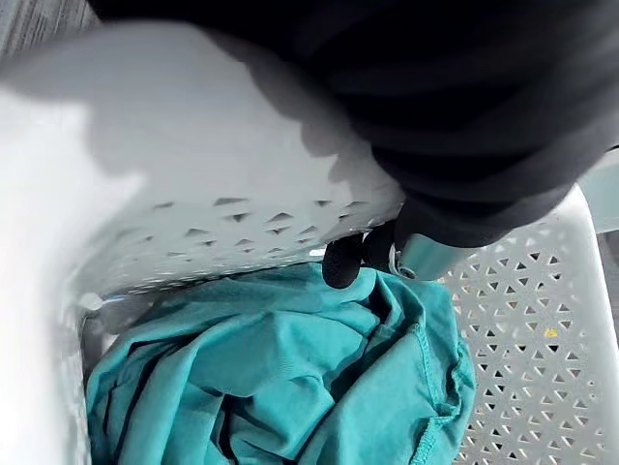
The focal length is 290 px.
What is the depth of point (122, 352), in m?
0.134
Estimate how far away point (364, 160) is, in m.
0.063
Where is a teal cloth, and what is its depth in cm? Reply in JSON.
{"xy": [290, 387], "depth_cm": 13.8}
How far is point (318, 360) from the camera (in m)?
0.150
